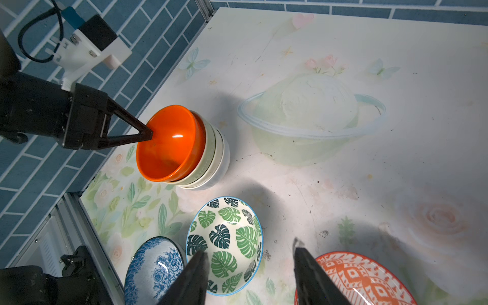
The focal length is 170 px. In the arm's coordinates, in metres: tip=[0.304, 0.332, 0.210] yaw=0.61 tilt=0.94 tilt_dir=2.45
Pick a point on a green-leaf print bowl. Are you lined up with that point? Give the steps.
Green-leaf print bowl: at (226, 231)
Going straight down, the gripper lands at: (291, 246)
Gap right in the image ≈ -0.106 m
Gap up in the image ≈ 0.021 m
Image right, in the arm's axes = (cos(yaw), sin(yaw)) = (cos(0.61), sin(0.61)) = (0.820, 0.573)
Image up, in the arm's axes = (-sin(yaw), cos(yaw)) = (-0.573, 0.820)
Move = gap right * image right + gap up * image up = -0.106 * (0.820, 0.573) + 0.021 * (-0.573, 0.820) = (-0.099, -0.044) m
Goal = tip + move = (0.304, 0.332) + (-0.099, -0.044) = (0.205, 0.288) m
Distance to move = sqrt((-0.099)^2 + (-0.044)^2) = 0.108 m
Lined up (within 0.02 m)? 0.108 >= 0.02, so no
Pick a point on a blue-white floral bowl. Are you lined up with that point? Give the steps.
Blue-white floral bowl: at (156, 266)
Going straight down, the gripper lands at: (291, 246)
Gap right in the image ≈ -0.238 m
Gap up in the image ≈ -0.033 m
Image right, in the arm's axes = (cos(yaw), sin(yaw)) = (cos(0.61), sin(0.61)) = (0.820, 0.573)
Image up, in the arm's axes = (-sin(yaw), cos(yaw)) = (-0.573, 0.820)
Move = gap right * image right + gap up * image up = -0.238 * (0.820, 0.573) + (-0.033) * (-0.573, 0.820) = (-0.176, -0.163) m
Goal = tip + move = (0.304, 0.332) + (-0.176, -0.163) = (0.128, 0.169) m
Distance to move = sqrt((-0.176)^2 + (-0.163)^2) = 0.240 m
Lined up (within 0.02 m)? 0.240 >= 0.02, so no
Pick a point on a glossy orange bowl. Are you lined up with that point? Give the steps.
Glossy orange bowl: at (168, 156)
Going straight down, the gripper lands at: (291, 246)
Gap right in the image ≈ -0.187 m
Gap up in the image ≈ 0.133 m
Image right, in the arm's axes = (cos(yaw), sin(yaw)) = (cos(0.61), sin(0.61)) = (0.820, 0.573)
Image up, in the arm's axes = (-sin(yaw), cos(yaw)) = (-0.573, 0.820)
Move = gap right * image right + gap up * image up = -0.187 * (0.820, 0.573) + 0.133 * (-0.573, 0.820) = (-0.230, 0.002) m
Goal = tip + move = (0.304, 0.332) + (-0.230, 0.002) = (0.074, 0.334) m
Distance to move = sqrt((-0.230)^2 + 0.002^2) = 0.230 m
Lined up (within 0.02 m)? 0.230 >= 0.02, so no
